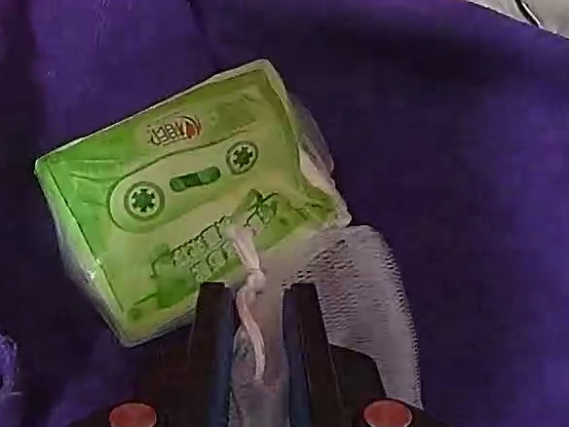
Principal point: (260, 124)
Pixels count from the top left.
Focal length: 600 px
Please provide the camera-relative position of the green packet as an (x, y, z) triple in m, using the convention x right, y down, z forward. [-0.026, 0.011, 0.146]
